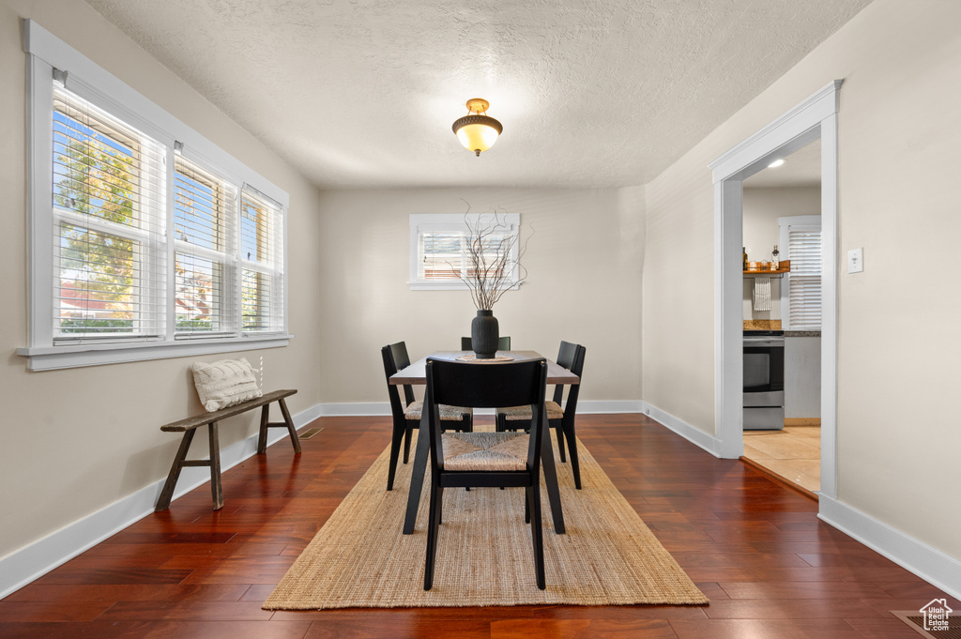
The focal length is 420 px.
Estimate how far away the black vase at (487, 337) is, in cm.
264.6
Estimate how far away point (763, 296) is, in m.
4.672
